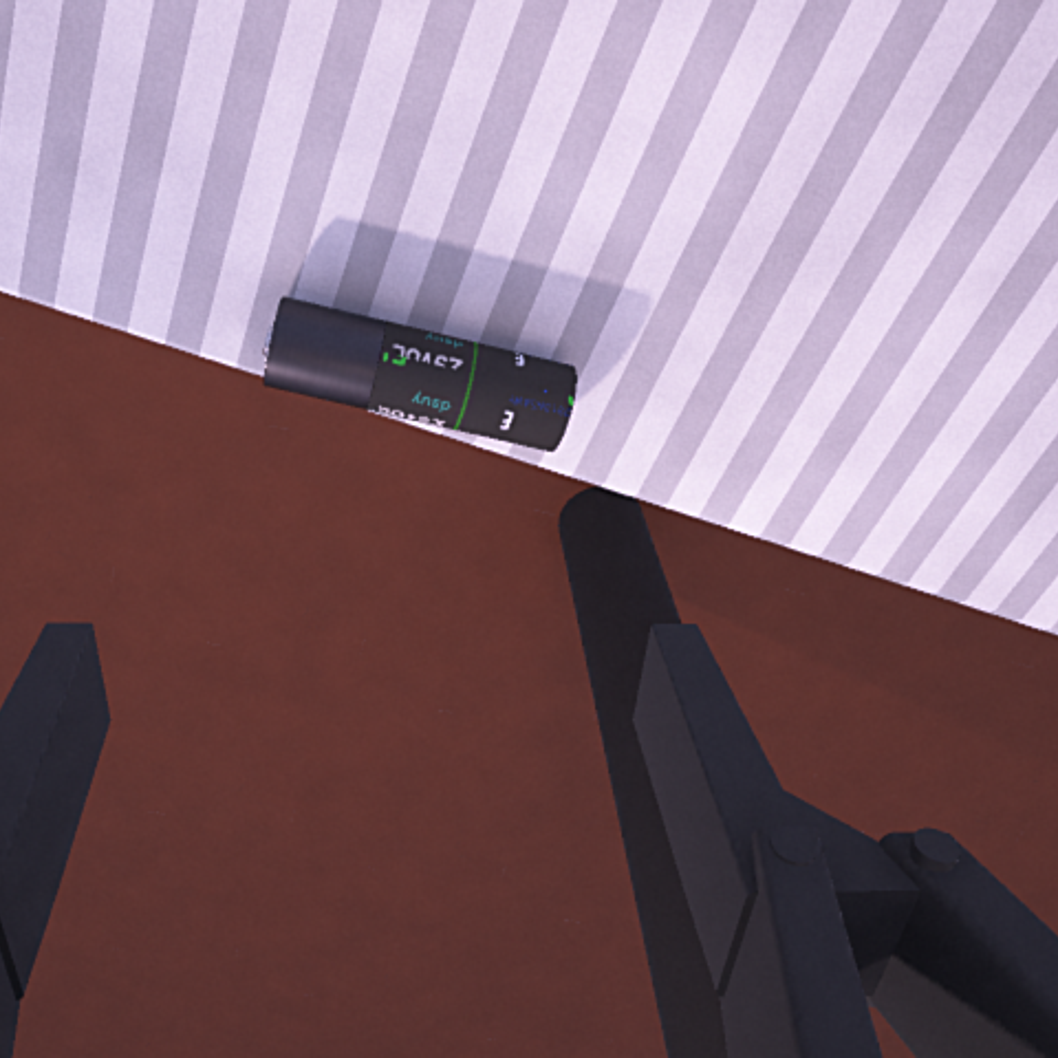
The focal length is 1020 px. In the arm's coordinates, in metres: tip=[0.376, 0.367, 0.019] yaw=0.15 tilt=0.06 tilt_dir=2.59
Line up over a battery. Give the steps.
Battery: pixel (419, 375)
Where the gripper would land: (394, 398)
Error right in the picture ≈ 0.006 m
Error up in the picture ≈ 0.006 m
Picture right, in the arm's axes = (cos(yaw), sin(yaw)) = (cos(0.15), sin(0.15)) = (0.989, 0.149)
Picture up, in the arm's axes = (-sin(yaw), cos(yaw)) = (-0.149, 0.989)
Move = error right × picture right + error up × picture up = 0.006 × (0.989, 0.149) + 0.006 × (-0.149, 0.989) = (0.005, 0.007) m
Target = tip + move = (0.376, 0.367) + (0.005, 0.007) = (0.381, 0.374) m
Length of the move = √(0.005² + 0.007²) = 0.009 m
Lined up to begin with (within 0.02 m)? 0.009 < 0.02, so yes
